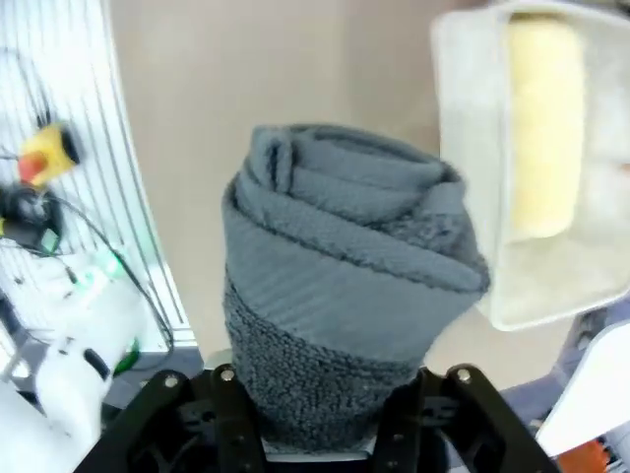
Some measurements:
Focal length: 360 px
Question: Depth to point column 269, row 408, please.
Answer: Estimated at 9.6 centimetres.

Question: Give me the depth of point column 63, row 158.
Answer: Depth: 41.8 centimetres.

Question: Length of the straight line joining point column 358, row 401 and point column 539, row 74?
Answer: My estimate is 29.0 centimetres.

Question: What is the depth value of point column 581, row 103?
Answer: Close to 24.4 centimetres.

Question: Has point column 539, row 74 got more than 50 centimetres of space between it and the camera? (Y/N)
Answer: N

Question: Seen from the camera, which is farther off, point column 429, row 31 or point column 358, row 401?
Answer: The more distant is point column 429, row 31.

Question: From where this photo was taken, how far away is point column 237, row 27?
Answer: I'd say 28.2 centimetres.

